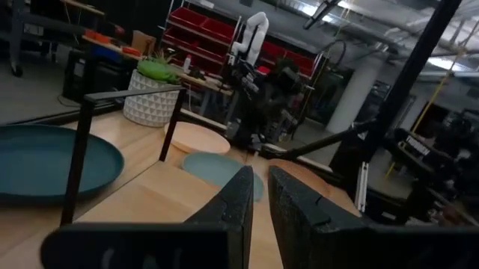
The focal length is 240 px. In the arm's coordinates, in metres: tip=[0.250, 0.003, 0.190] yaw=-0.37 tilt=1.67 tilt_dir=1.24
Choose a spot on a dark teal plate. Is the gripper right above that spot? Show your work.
Dark teal plate: pixel (35, 145)
Going straight down, the gripper lands: below the image
Error right in the image ≈ -0.288 m
Error up in the image ≈ 0.264 m
Image right, in the arm's axes = (cos(yaw), sin(yaw)) = (cos(-0.37), sin(-0.37)) = (0.932, -0.362)
Image up, in the arm's axes = (-sin(yaw), cos(yaw)) = (0.362, 0.932)
Move = error right · image right + error up · image up = -0.288 · (0.932, -0.362) + 0.264 · (0.362, 0.932) = (-0.173, 0.350) m
New position = tip + move = (0.250, 0.003) + (-0.173, 0.350) = (0.077, 0.353) m
Distance to move = √((-0.173)² + 0.350²) = 0.390 m
Lined up (within 0.02 m)? 0.390 ≥ 0.02, so no
